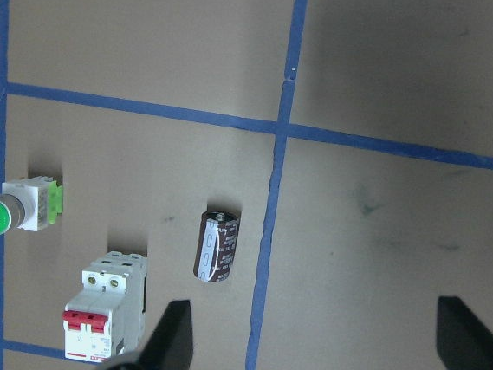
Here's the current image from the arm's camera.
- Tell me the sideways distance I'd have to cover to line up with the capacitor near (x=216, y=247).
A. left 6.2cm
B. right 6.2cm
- A
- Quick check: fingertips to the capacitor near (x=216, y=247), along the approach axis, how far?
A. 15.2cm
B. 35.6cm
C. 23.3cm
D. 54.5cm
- A
